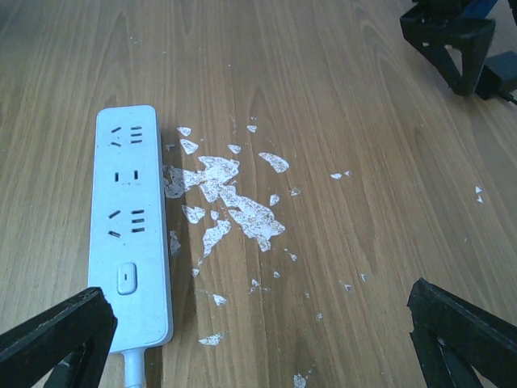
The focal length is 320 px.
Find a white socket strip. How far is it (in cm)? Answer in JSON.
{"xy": [133, 218], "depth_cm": 20.1}
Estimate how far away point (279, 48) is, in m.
0.335
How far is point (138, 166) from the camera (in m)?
0.219
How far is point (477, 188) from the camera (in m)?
0.269
